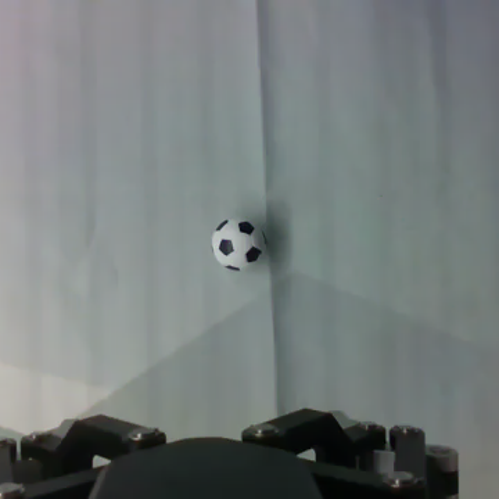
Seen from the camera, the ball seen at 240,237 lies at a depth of 39.5 centimeters.
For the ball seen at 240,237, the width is 3.4 centimeters.
